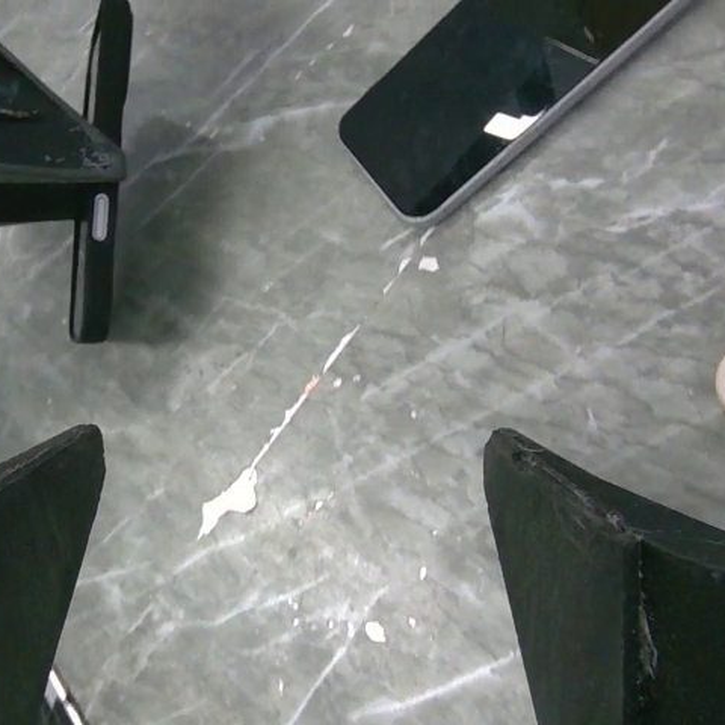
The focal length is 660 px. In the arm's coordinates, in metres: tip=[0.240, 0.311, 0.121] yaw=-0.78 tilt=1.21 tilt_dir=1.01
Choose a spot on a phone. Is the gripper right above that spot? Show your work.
Phone: at (512, 56)
Where the gripper would land: (450, 482)
Offset right in the image ≈ 0.040 m
Offset up in the image ≈ 0.162 m
Image right, in the arm's axes = (cos(yaw), sin(yaw)) = (cos(-0.78), sin(-0.78)) = (0.711, -0.703)
Image up, in the arm's axes = (-sin(yaw), cos(yaw)) = (0.703, 0.711)
Move = offset right × image right + offset up × image up = 0.040 × (0.711, -0.703) + 0.162 × (0.703, 0.711) = (0.142, 0.087) m
Target = tip + move = (0.240, 0.311) + (0.142, 0.087) = (0.382, 0.398) m
Length of the move = √(0.142² + 0.087²) = 0.167 m
Lined up (within 0.02 m)? 0.167 ≥ 0.02, so no
